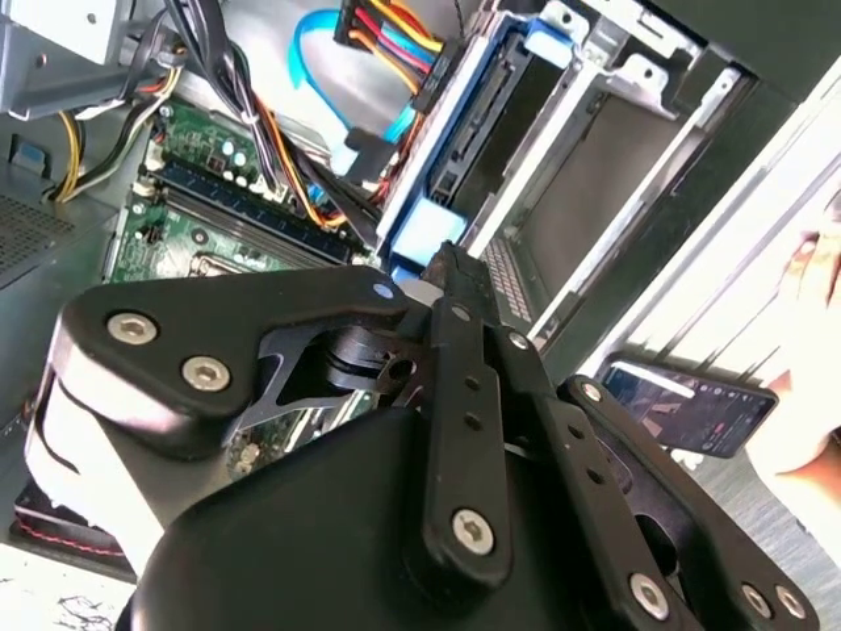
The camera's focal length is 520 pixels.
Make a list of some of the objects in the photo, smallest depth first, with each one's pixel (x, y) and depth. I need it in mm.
- green circuit board: [200, 138], 334 mm
- green circuit board: [158, 241], 369 mm
- green circuit board: [252, 450], 438 mm
- black smartphone: [703, 413], 450 mm

